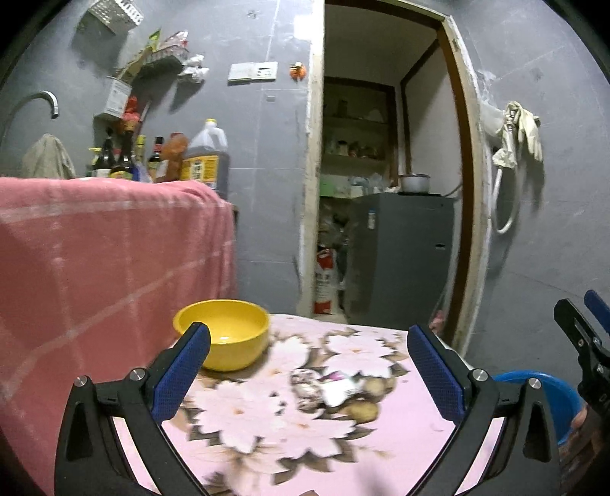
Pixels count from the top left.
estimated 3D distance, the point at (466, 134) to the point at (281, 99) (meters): 0.808
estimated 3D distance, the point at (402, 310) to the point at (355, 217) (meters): 0.632
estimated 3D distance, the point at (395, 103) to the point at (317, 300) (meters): 1.898
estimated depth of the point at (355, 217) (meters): 1.430
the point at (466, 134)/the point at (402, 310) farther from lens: point at (402, 310)
